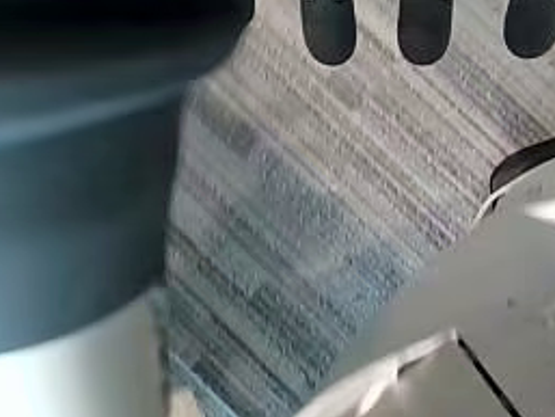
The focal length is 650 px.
point [426, 104] z-depth ... 0.57 m
depth reading for point [247, 377] ... 0.64 m
range point [206, 208] to point [247, 377] ... 0.17 m
proximity winner point [171, 122] vs point [206, 208] ... Point [171, 122]
point [236, 208] depth value ... 0.63 m
3D dist point [171, 122] to point [428, 11] ... 0.13 m
